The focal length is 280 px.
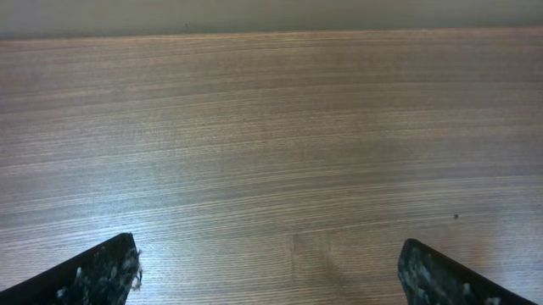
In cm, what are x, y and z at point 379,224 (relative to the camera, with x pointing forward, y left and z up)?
(29.4, -11.6, -7.6)

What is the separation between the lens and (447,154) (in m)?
0.327

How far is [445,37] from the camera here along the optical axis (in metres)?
0.399

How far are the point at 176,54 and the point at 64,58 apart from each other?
0.501 ft

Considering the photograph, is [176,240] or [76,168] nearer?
[176,240]

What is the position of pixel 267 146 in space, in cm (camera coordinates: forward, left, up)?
(32.7, 0.5, 0.8)

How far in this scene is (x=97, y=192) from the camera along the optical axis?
0.987ft

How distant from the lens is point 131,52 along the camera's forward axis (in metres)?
0.376

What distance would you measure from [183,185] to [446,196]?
0.295 metres

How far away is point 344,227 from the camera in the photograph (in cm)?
29.2

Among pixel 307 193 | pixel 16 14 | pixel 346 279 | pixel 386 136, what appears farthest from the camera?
pixel 16 14

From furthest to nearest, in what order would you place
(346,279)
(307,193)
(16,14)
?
1. (16,14)
2. (307,193)
3. (346,279)

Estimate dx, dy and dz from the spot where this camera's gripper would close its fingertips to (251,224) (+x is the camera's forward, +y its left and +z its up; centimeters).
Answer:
(19.6, 2.1, -4.1)

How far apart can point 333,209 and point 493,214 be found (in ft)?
0.586

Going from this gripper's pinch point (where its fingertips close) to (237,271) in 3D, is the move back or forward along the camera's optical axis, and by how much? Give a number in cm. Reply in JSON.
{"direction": "forward", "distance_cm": 17.8}

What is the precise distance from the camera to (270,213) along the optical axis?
296mm

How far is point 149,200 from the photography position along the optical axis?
0.980 ft

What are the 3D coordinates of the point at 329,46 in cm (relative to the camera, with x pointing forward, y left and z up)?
(38.7, -8.2, 15.1)

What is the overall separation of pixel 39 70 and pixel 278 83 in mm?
319

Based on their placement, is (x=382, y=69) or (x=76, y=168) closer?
(x=76, y=168)

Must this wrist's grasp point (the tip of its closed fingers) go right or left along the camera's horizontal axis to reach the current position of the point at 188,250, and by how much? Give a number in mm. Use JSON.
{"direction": "left", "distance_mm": 84}

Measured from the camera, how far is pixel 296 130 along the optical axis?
1.099 feet

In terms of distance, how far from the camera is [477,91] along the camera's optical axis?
0.364m

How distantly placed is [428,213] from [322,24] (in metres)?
0.293

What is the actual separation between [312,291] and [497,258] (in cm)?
19.7

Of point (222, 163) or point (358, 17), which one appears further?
point (358, 17)

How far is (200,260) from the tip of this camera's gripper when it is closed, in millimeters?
209
